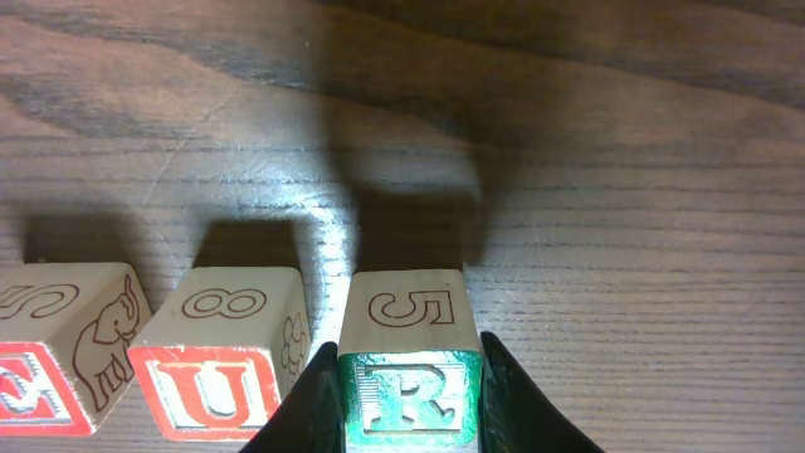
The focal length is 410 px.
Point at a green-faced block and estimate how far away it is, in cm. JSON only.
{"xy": [409, 350], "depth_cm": 8.3}
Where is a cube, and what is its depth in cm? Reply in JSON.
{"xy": [73, 306], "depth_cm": 9.3}
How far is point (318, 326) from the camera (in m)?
0.119
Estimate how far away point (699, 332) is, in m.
0.119
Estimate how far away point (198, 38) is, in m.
0.084
